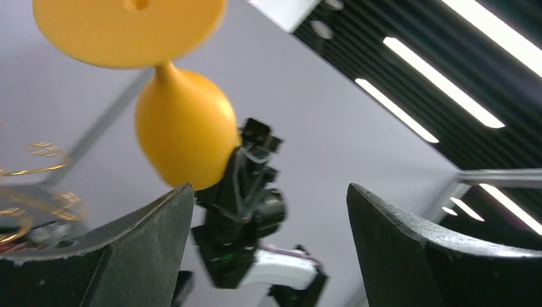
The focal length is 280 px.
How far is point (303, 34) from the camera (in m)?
3.195
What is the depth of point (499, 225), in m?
3.093
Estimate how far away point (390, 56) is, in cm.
264.2
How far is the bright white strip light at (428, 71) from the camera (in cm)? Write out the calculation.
Physical size ≈ 120.7 cm
Endpoints: (386, 37), (498, 128)
Size in pixels = √((498 - 386)² + (128 - 37)²) = 144 px
Depth = focal length · physical size / size in pixels = 280 · 120.7 / 144 = 234.7 cm
